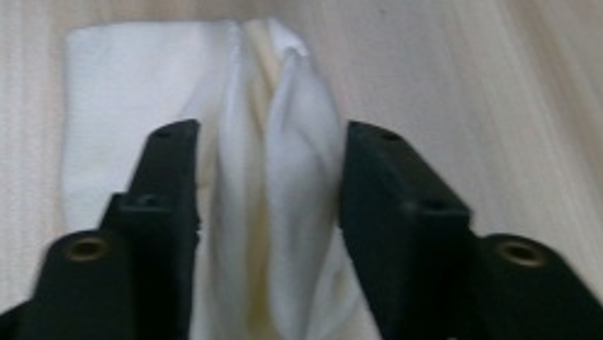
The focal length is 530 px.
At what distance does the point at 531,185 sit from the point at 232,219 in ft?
0.355

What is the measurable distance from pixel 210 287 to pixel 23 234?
74mm

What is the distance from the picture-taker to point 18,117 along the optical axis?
0.145 m

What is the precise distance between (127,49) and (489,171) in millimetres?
111

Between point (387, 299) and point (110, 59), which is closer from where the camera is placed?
point (387, 299)

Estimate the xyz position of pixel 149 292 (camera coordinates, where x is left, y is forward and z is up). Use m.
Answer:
(0.021, 0.073, -0.017)

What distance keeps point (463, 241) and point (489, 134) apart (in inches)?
4.03

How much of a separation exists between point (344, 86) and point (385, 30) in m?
0.024

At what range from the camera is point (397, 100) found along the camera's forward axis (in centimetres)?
16.7

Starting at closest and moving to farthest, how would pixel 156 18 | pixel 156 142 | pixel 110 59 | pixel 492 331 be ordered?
pixel 492 331 → pixel 156 142 → pixel 110 59 → pixel 156 18

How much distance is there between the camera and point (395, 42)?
170 mm

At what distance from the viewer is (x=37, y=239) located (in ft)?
0.459

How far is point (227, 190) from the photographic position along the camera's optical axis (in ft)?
0.315

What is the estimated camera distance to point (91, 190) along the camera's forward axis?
0.390 feet

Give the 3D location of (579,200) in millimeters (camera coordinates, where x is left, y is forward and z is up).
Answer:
(-81, 171, -8)

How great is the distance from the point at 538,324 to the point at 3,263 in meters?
0.131

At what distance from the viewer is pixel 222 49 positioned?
123 mm

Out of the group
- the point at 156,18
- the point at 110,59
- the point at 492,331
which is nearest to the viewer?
the point at 492,331

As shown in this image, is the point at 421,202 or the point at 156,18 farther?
the point at 156,18

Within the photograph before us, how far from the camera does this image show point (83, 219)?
11.8 centimetres

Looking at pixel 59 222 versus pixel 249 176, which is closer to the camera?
pixel 249 176

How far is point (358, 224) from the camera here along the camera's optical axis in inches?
3.66

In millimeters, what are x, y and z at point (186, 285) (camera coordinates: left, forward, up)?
(17, 78, -17)
